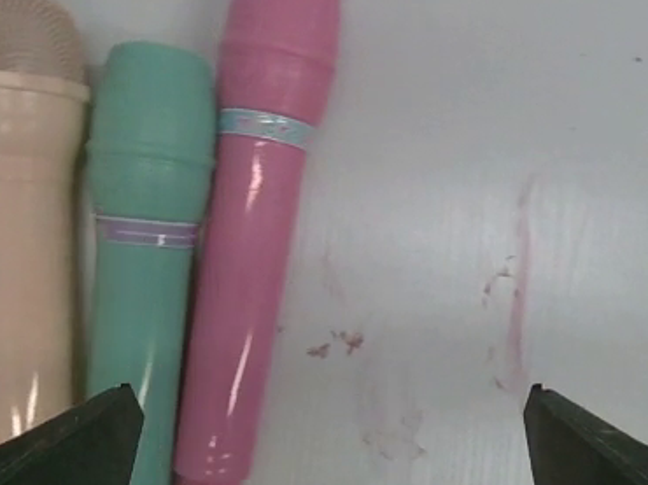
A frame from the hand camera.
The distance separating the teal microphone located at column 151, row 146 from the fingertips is 13 cm.
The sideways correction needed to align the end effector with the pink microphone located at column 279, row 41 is 2 cm left.
